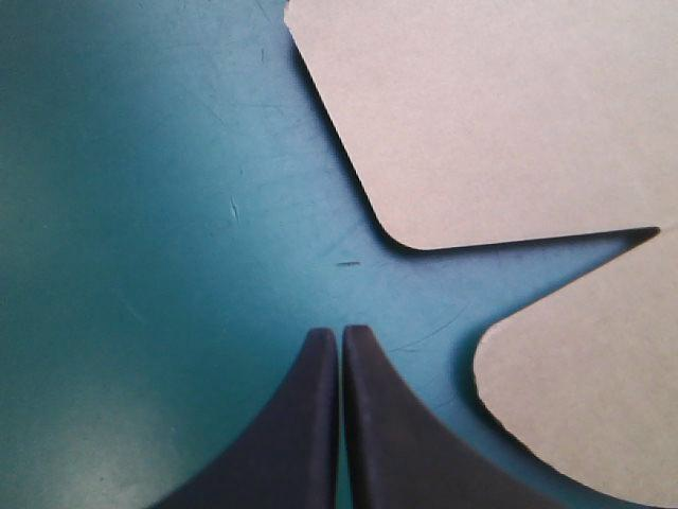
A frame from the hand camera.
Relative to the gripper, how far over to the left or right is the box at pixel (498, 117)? Right by 6.9 centimeters.
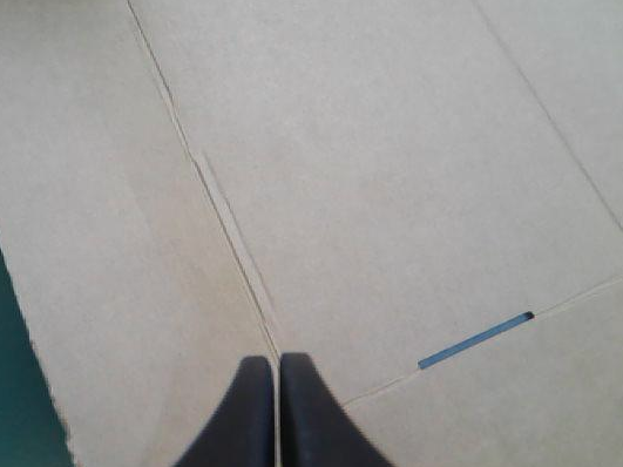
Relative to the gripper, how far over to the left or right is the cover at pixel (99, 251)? Left by 8.5 centimeters.
